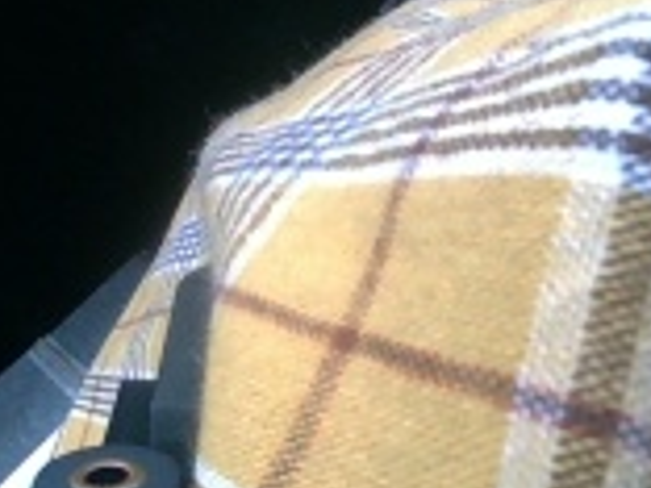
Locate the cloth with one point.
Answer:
[456, 398]

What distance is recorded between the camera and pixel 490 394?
0.061 metres

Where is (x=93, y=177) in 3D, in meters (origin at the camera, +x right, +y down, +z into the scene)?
(-0.310, -0.089, 1.188)

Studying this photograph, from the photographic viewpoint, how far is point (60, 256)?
1.193m

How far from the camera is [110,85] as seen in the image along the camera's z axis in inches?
46.02

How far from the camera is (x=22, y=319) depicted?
118.6 centimetres

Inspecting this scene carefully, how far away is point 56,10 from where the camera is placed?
109.0 centimetres

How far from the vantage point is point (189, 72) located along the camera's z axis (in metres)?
1.240

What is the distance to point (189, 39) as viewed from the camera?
4.025 ft

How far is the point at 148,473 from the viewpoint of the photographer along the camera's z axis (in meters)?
0.081

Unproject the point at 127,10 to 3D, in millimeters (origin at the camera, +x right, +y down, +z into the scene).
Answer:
(-256, -300, 1155)
